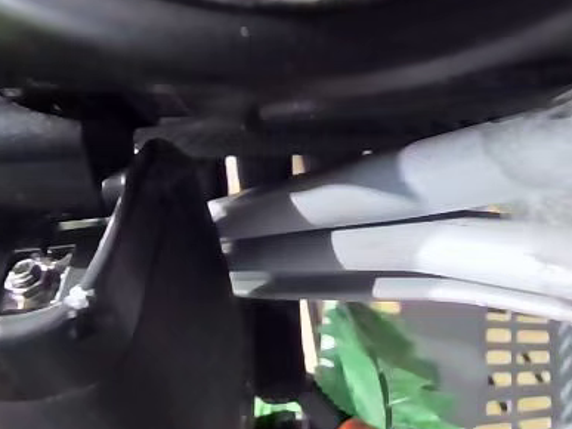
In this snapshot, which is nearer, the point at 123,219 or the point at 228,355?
the point at 123,219

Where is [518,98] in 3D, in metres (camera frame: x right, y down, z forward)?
(0.032, -0.016, 0.064)

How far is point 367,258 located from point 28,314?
0.052 m

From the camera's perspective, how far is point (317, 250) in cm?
8.3

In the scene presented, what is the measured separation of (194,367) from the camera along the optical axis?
6.9 centimetres

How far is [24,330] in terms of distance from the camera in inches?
1.91

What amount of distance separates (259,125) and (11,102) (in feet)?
0.116

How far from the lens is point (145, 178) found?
0.202 ft

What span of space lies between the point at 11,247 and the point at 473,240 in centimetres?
6.9

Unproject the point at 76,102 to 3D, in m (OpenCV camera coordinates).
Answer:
(-0.029, -0.015, 0.059)

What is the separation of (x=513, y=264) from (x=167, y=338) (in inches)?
1.98

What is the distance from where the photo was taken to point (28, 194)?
0.061 m

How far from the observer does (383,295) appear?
80mm

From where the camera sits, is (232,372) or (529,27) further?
(232,372)

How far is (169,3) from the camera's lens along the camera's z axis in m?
0.049

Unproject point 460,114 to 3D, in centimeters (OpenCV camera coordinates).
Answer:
(2.5, -1.4, 6.6)

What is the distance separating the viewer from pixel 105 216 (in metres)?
0.063

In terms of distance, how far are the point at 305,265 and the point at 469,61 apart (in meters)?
0.045

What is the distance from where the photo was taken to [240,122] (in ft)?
0.217

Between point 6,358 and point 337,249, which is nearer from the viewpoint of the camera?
point 6,358

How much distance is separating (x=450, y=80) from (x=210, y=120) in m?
0.033
